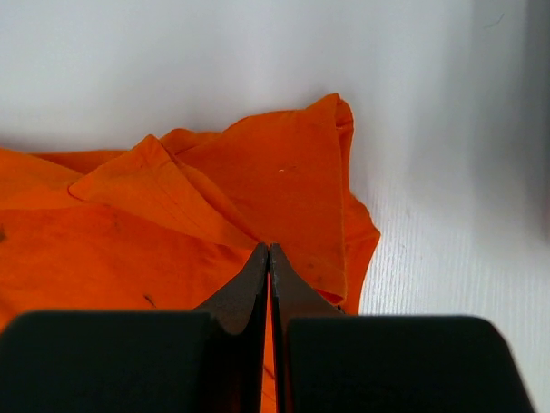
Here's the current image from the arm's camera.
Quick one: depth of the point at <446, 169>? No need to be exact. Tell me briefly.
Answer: The point at <446, 169> lies at roughly 29cm from the camera.
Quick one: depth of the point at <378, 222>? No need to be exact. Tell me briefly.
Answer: The point at <378, 222> lies at roughly 29cm from the camera.
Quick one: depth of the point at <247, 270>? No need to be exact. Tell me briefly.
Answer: The point at <247, 270> lies at roughly 11cm from the camera.
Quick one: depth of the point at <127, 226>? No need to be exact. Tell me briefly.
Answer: The point at <127, 226> lies at roughly 27cm from the camera.
